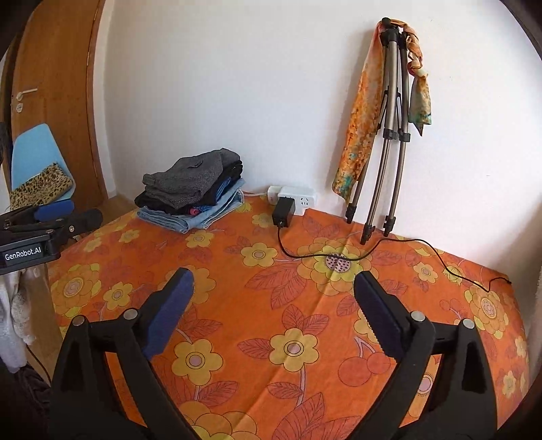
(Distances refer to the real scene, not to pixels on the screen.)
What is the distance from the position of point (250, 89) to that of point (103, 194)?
4.847 ft

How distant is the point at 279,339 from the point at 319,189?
0.393m

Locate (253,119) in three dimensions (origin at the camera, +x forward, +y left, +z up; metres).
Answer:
(0.544, 0.049, 0.268)

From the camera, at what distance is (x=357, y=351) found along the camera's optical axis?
0.224 m

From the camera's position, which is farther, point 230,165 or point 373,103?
point 230,165

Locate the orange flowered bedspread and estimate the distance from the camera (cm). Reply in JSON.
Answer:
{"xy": [291, 345], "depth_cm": 24.0}

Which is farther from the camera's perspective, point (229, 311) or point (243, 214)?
point (243, 214)

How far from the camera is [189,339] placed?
0.236 m

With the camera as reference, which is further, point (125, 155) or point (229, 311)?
point (125, 155)

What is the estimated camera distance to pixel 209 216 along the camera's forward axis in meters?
0.486

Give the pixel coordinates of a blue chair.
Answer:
(37, 158)

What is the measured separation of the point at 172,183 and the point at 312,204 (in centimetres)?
33.9

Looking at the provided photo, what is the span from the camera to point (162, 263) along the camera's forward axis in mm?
367

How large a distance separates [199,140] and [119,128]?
788mm

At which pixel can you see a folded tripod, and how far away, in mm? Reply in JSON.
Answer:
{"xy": [389, 135], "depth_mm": 323}

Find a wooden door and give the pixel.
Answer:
(50,68)

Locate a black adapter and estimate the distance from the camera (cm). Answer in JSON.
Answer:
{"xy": [283, 211], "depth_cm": 47.5}

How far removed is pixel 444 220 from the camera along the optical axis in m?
0.385

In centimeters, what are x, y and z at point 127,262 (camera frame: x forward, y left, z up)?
(35.9, 30.4, -10.0)

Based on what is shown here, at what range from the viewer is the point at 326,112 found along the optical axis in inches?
17.52

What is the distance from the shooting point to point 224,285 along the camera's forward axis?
33.3cm

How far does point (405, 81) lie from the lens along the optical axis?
0.294 meters
